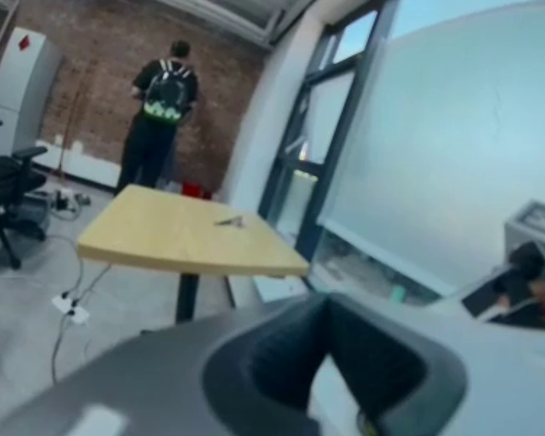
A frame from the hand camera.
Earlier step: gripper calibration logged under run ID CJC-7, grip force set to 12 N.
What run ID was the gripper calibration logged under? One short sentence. The gripper calibration was logged under run ID CJC-7.
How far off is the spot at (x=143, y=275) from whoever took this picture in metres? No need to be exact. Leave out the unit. 1.7
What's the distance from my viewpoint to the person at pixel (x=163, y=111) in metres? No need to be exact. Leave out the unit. 1.8
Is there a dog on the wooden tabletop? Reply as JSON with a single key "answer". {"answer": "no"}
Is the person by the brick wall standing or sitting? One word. Standing
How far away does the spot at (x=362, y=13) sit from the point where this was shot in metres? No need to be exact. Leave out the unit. 1.4
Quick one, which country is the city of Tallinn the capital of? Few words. Estonia
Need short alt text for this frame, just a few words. Tilted wrist-camera view of a workspace
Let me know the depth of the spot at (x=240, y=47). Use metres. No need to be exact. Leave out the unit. 2.8
